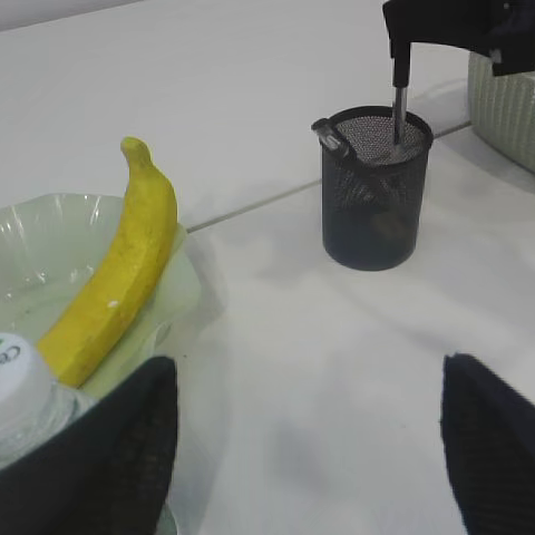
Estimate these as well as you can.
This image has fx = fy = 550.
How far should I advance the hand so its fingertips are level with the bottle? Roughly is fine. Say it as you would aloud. four centimetres
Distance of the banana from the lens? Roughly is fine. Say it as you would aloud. thirty-seven centimetres
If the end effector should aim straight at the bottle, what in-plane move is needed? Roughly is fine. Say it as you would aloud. left nine centimetres, down three centimetres
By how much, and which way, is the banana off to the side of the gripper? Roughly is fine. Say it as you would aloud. left thirteen centimetres
